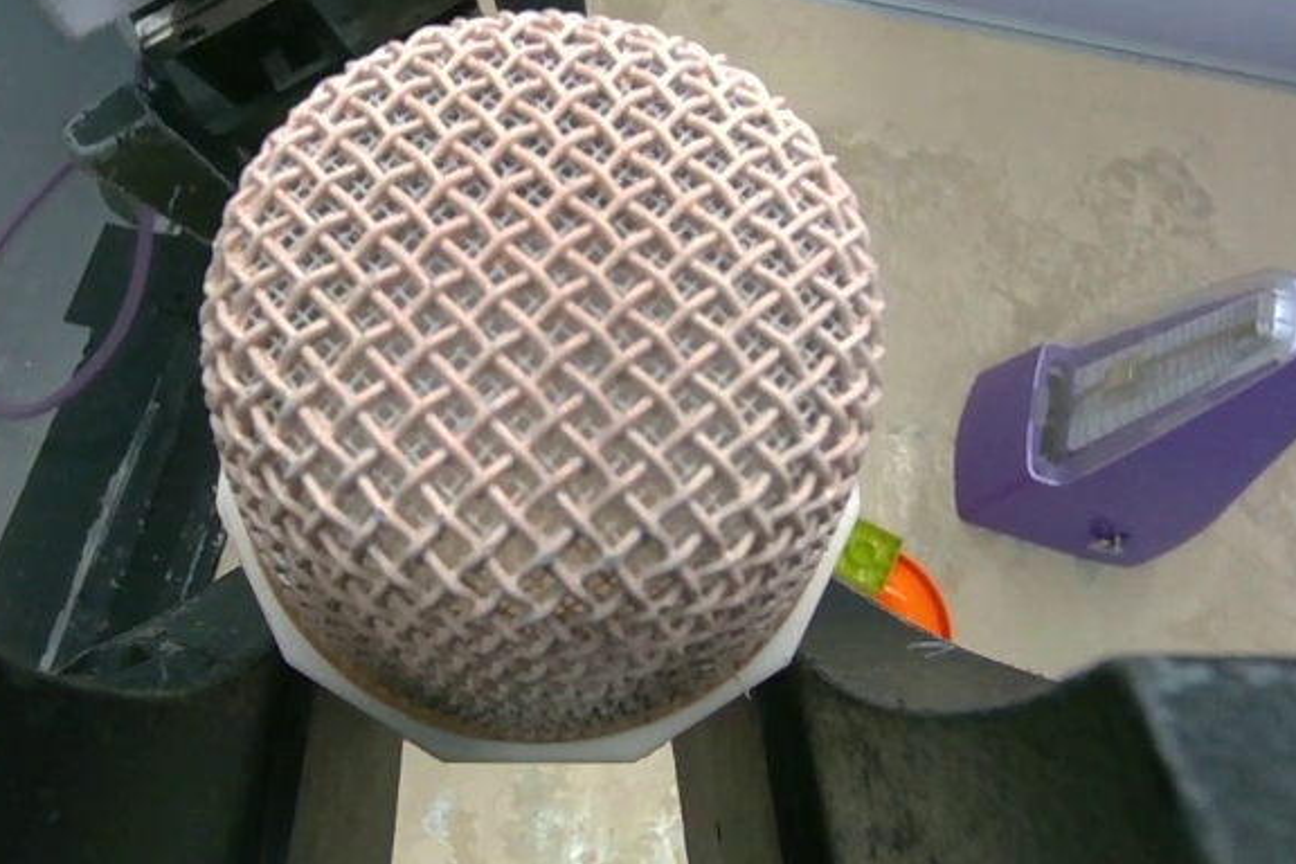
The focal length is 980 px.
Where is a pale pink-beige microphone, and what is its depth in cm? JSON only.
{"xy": [545, 291], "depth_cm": 6.3}
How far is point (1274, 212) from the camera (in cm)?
62.2
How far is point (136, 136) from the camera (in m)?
0.215
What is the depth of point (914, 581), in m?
0.503
